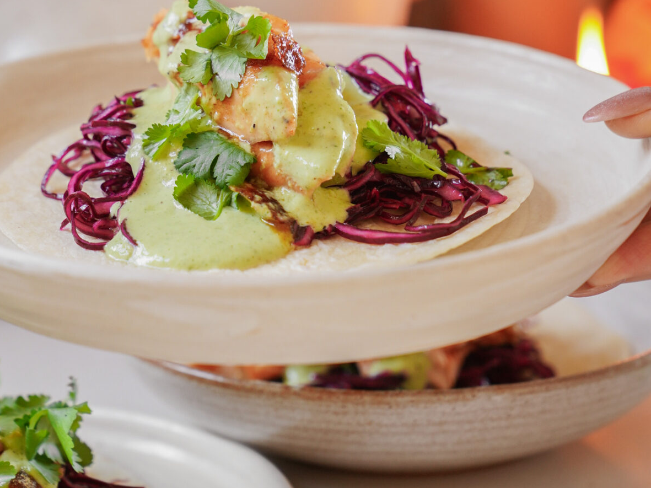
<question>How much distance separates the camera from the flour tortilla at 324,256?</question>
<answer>0.421 metres.</answer>
